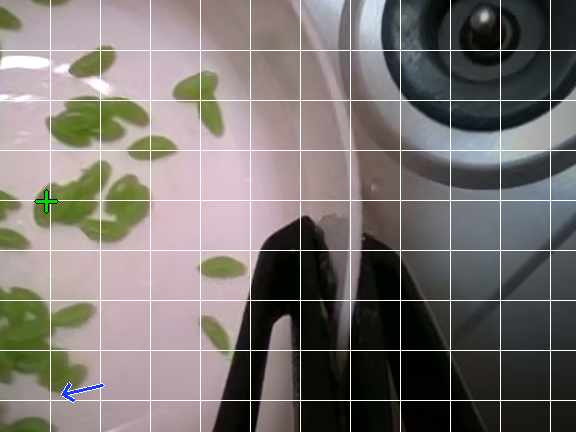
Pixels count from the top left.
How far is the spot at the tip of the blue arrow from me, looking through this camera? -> The camera is 17.4 cm from the spot at the tip of the blue arrow.
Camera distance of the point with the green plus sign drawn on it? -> Maybe 17.4 cm.
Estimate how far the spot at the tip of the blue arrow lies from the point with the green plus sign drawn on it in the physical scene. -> I get 4.2 cm.
